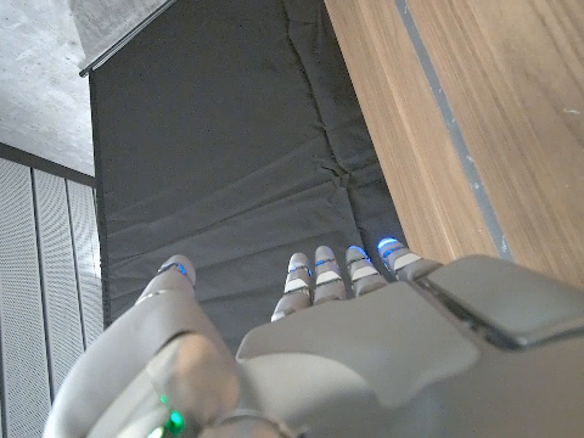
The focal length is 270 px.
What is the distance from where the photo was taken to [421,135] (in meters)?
0.340

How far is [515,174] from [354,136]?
0.456 meters

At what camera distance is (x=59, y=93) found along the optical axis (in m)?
1.061

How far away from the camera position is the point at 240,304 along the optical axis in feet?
2.213

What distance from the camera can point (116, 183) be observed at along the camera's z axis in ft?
2.782

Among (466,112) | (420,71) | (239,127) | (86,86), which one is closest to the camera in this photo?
(466,112)

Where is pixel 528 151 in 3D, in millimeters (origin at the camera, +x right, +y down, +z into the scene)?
(148, -39, 196)

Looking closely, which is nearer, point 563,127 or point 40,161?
point 563,127

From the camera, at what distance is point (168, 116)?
0.833 m

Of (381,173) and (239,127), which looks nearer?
(381,173)

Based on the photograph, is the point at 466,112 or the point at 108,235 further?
the point at 108,235

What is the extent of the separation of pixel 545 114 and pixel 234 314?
641 millimetres

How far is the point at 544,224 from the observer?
0.200m

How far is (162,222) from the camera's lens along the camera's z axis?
77.2 cm

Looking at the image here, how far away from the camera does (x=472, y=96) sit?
0.233 m

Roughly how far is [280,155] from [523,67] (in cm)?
54.9

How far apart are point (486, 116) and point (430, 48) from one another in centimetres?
9.0

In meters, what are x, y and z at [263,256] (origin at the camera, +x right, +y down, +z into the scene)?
(-0.076, 0.088, 0.681)

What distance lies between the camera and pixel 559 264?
0.646ft

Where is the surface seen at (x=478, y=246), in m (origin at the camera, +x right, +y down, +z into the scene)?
(0.176, 0.025, 0.286)

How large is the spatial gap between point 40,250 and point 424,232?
1703mm

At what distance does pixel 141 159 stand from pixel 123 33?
19.18 inches

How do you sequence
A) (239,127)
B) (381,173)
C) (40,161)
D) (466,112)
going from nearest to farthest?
(466,112) → (381,173) → (239,127) → (40,161)
